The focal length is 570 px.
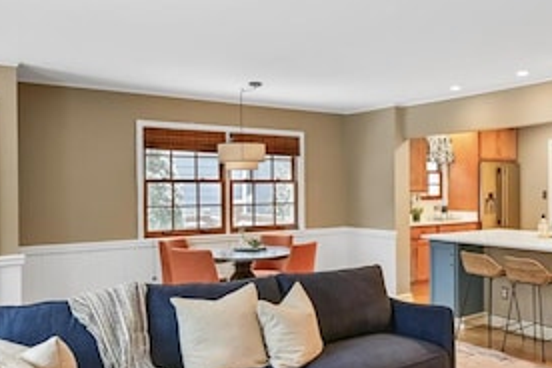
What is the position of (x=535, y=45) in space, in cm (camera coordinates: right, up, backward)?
(188, 101, -388)

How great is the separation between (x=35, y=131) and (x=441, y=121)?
4.13m

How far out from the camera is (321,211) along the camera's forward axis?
7668mm

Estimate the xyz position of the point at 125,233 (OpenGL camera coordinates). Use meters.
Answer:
(-1.54, -0.53, -6.54)

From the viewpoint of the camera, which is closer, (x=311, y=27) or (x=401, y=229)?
(x=311, y=27)

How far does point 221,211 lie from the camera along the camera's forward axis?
7.16m

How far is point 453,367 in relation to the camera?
134 inches

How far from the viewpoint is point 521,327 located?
16.9ft

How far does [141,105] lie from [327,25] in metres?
3.39

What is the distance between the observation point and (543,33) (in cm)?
358

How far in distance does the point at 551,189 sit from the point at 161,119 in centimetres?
514

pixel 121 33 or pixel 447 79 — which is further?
pixel 447 79

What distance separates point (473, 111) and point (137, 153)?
3645 millimetres

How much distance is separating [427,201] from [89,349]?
261 inches

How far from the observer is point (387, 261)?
7074mm

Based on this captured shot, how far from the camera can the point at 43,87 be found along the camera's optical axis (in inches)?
242

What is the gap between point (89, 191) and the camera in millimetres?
6343

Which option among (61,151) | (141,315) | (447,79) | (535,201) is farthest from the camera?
(535,201)

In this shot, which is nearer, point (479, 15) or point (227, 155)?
point (479, 15)

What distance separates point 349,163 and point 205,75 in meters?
2.89

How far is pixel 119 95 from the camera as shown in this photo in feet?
21.4

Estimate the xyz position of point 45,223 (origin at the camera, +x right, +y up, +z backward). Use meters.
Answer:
(-2.16, -0.39, -6.10)

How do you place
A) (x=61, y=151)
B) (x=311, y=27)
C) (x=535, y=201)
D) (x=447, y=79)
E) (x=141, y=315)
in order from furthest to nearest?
(x=535, y=201) > (x=61, y=151) > (x=447, y=79) > (x=311, y=27) > (x=141, y=315)
